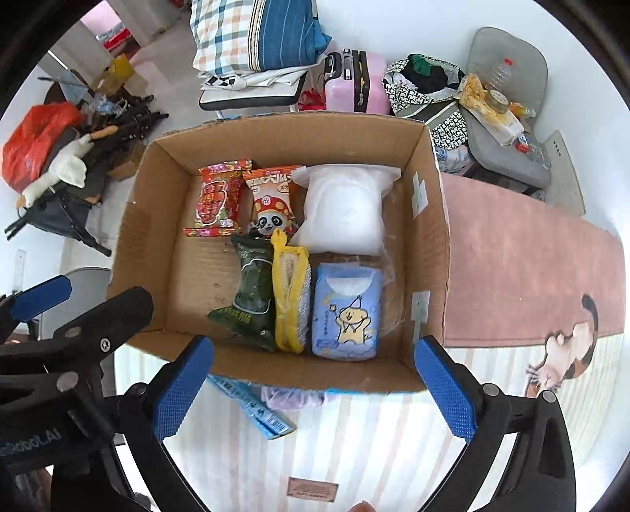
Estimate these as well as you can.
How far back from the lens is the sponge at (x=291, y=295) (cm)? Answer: 23.4 cm.
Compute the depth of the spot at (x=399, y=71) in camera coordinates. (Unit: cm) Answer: 63.7 cm.
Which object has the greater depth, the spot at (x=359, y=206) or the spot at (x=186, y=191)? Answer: The spot at (x=186, y=191).
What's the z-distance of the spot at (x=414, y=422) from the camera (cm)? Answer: 25.6 cm.
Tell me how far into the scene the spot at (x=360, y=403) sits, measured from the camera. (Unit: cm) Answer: 26.9 cm.
